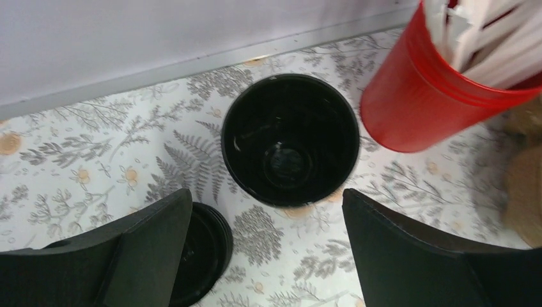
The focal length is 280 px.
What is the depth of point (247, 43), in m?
0.37
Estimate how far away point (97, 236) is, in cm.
8.0
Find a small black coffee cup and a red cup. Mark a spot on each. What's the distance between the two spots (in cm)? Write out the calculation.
Small black coffee cup: pixel (285, 158), depth ≈ 31.3 cm
Red cup: pixel (422, 102), depth ≈ 21.7 cm
Offset in the image plane ≈ 11.4 cm
Depth offset = 31.3 − 21.7 = 9.6 cm
Straight-line distance = √(offset in the image plane² + depth offset²) = √(11.4² + 9.6²) = 14.9 cm
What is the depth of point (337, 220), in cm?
30.4
